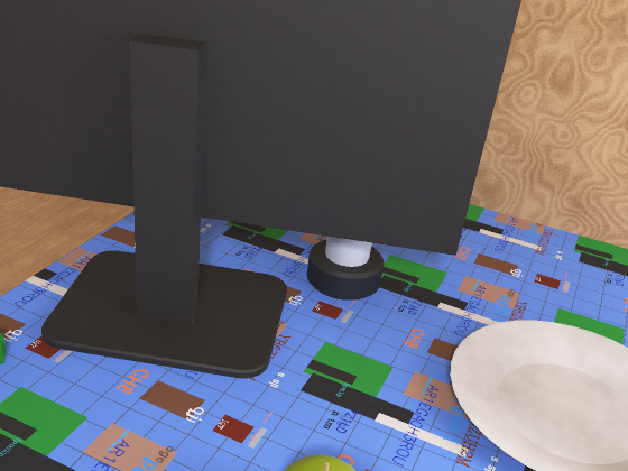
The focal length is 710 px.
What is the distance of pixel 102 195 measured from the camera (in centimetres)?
66.3

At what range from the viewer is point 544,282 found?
0.861m

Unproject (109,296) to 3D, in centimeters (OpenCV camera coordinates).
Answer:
(-20.9, 6.2, 72.0)

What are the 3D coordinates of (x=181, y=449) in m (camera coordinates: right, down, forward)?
(-0.108, 0.173, 0.568)

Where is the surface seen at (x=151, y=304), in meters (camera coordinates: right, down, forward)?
(-0.157, 0.067, 0.685)

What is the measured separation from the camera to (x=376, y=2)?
1.820 ft

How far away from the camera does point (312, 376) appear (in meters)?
0.664

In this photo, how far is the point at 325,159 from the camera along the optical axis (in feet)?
2.040

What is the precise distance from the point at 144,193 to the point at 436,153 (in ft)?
0.840

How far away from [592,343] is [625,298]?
147 millimetres

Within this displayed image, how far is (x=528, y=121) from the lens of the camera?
37.15 inches

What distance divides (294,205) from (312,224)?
2.5 centimetres

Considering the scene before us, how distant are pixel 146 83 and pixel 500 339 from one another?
0.422 m

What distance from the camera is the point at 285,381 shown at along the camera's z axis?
25.72 inches

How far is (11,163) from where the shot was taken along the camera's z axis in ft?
2.154

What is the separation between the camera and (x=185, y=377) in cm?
64.3
